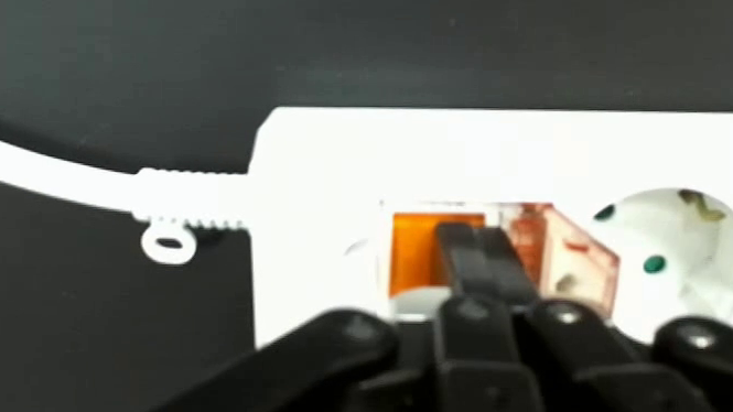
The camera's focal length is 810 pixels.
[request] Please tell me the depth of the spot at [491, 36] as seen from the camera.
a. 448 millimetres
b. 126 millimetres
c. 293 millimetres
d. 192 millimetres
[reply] d
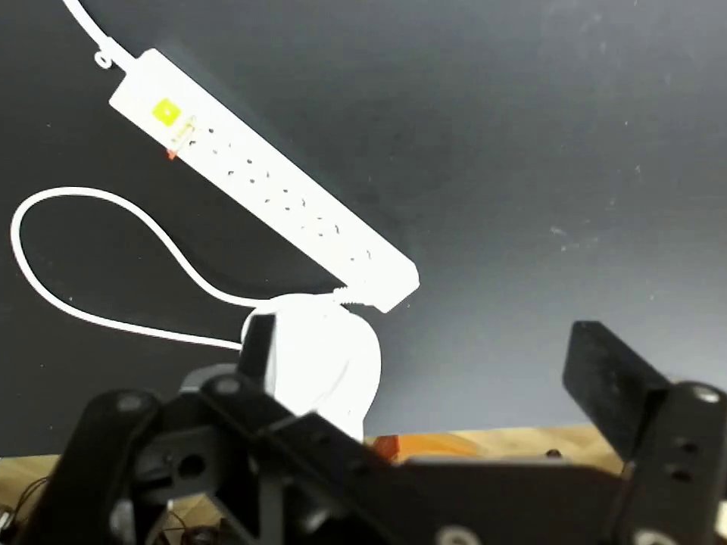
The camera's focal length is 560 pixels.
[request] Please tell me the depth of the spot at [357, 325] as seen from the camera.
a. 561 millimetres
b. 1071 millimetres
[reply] a
